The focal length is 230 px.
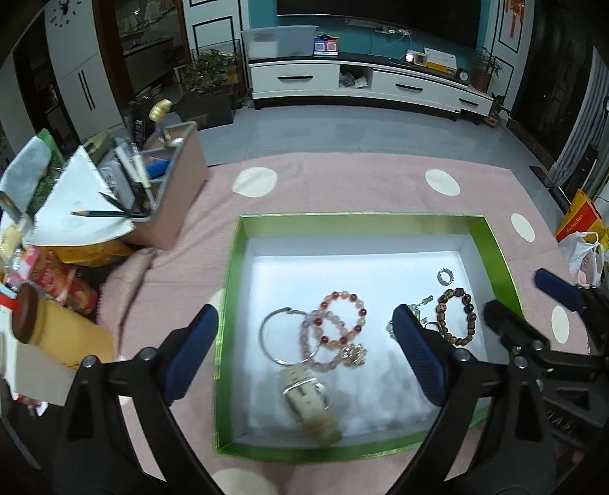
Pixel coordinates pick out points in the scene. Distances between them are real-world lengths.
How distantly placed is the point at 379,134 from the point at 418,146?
0.852 ft

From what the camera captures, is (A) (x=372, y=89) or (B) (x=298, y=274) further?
(A) (x=372, y=89)

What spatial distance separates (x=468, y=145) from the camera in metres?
1.318

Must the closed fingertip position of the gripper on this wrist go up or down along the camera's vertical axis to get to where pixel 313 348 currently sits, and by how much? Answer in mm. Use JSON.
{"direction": "down", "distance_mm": 70}

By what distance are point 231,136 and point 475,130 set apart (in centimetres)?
203.8

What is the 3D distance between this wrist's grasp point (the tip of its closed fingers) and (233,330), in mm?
86

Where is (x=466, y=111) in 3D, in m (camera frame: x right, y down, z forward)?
(1.505, -1.209, 1.534)

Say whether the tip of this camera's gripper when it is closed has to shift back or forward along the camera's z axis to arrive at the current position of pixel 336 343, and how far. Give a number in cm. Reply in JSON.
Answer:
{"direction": "forward", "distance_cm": 8.2}

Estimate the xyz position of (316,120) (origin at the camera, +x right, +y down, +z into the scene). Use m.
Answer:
(0.082, -0.787, 1.387)

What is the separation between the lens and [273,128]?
133.6 cm

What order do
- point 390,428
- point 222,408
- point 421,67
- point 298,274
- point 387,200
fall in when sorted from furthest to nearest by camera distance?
point 421,67 → point 387,200 → point 298,274 → point 390,428 → point 222,408

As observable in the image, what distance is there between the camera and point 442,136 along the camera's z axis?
1.353 metres

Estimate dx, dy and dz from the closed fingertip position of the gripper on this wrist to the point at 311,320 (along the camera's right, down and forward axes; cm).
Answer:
(0.8, 4.4, 9.4)

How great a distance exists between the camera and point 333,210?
1.046 ft

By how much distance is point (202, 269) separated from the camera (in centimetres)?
26.6

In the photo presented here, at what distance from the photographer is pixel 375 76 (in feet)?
4.207

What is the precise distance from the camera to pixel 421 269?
258 millimetres

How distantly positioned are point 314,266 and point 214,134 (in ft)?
4.667

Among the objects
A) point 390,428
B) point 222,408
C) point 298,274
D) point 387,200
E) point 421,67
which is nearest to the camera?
point 222,408

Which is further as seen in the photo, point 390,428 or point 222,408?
point 390,428

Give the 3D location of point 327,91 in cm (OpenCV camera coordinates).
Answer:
(16.3, -105.1, 139.2)

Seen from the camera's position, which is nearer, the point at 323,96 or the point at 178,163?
the point at 178,163

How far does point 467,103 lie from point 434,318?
2094 millimetres

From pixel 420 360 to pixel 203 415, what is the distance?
213 millimetres

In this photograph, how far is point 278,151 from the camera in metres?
1.181

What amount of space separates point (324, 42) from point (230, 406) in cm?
181.4

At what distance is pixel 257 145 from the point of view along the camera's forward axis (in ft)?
4.005
